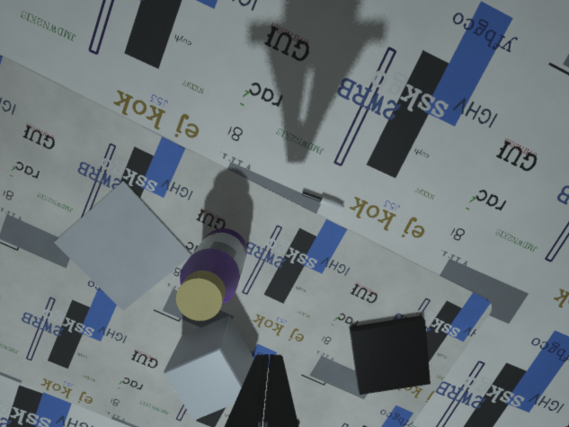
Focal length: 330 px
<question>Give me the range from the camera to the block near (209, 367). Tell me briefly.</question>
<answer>Roughly 27.4 centimeters from the viewpoint.</answer>
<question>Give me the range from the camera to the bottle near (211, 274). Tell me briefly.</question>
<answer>Roughly 21.9 centimeters from the viewpoint.</answer>
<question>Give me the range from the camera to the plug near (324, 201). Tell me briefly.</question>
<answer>Roughly 29.2 centimeters from the viewpoint.</answer>
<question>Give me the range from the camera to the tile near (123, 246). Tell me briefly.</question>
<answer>Roughly 30.4 centimeters from the viewpoint.</answer>
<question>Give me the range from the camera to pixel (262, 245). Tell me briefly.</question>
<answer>Roughly 30.8 centimeters from the viewpoint.</answer>
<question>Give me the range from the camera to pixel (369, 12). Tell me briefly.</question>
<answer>Roughly 26.7 centimeters from the viewpoint.</answer>
